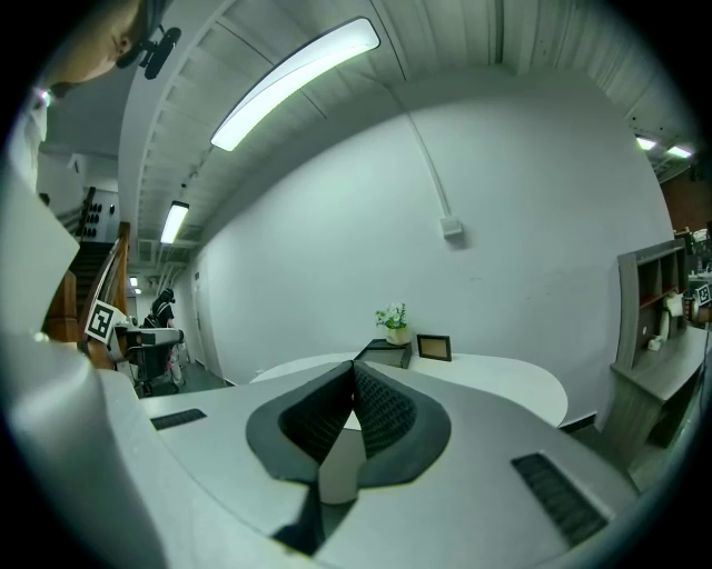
1. Compare point (304, 188) with the box at (385, 352): which one is closer to the camera? Answer in a sentence. If something is missing from the image, reply 'null'.
It's the box at (385, 352).
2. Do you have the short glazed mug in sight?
No.
3. Estimate depth: point (255, 180). Tell me briefly.
4.9 ft or so.
4. quick q: point (253, 263) under 8 ft from the cam?
Yes.
